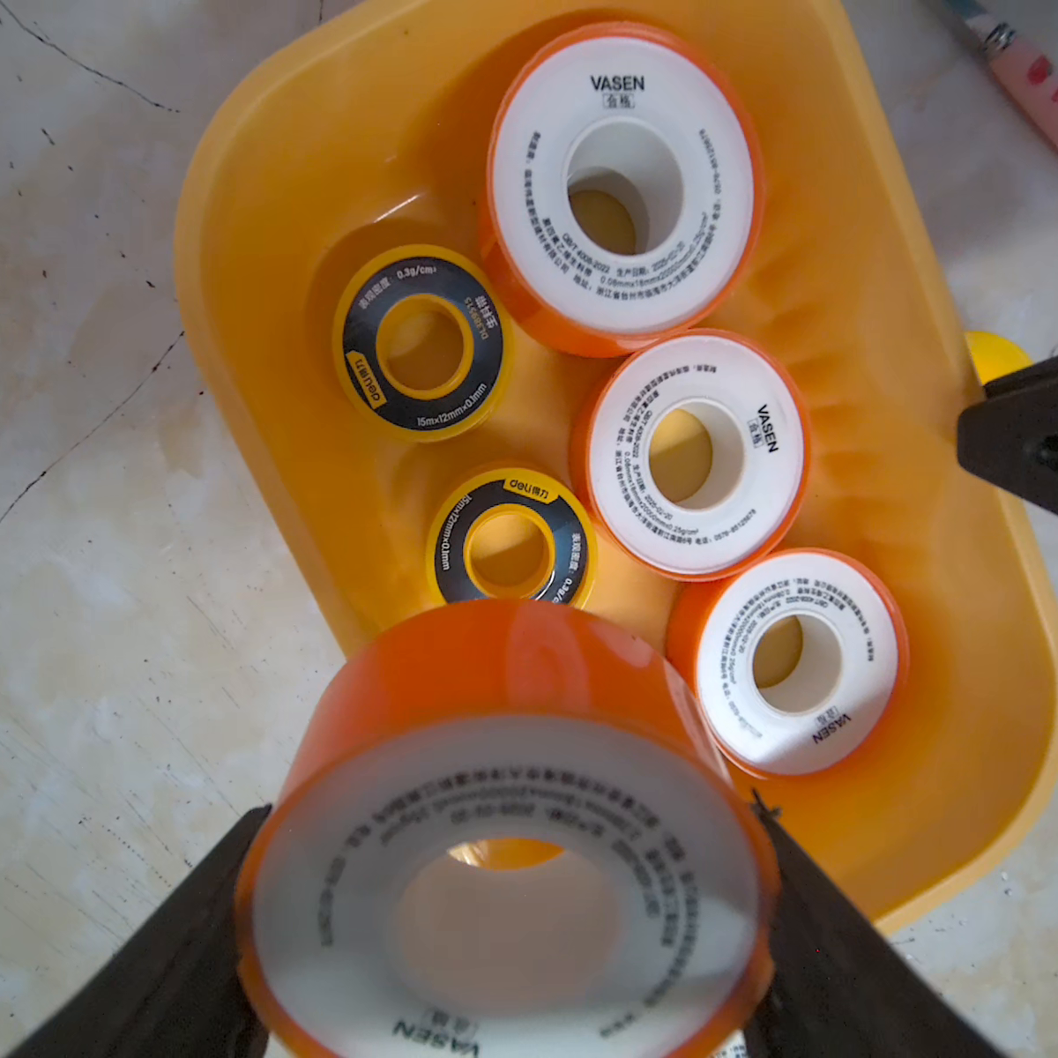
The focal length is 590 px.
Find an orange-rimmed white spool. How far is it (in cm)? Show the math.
Location: (504, 721)
Edges: (262, 829), (761, 829)
Apparent size = 761 - 262 = 499 px
Physical size: about 5.9 cm
Distance = focal length * physical size / apparent size = 590 * 5.9 / 499 = 7.0 cm
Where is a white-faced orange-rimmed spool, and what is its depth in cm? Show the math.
Location: (793, 725)
Edges: (756, 563), (835, 763)
Apparent size = sqrt((835 - 756)^2 + (763 - 563)^2) = 215 px
Physical size: about 6.7 cm
Distance = focal length * physical size / apparent size = 590 * 6.7 / 215 = 18.4 cm
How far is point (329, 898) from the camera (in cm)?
7.1
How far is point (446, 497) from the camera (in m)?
0.19
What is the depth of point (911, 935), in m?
0.23
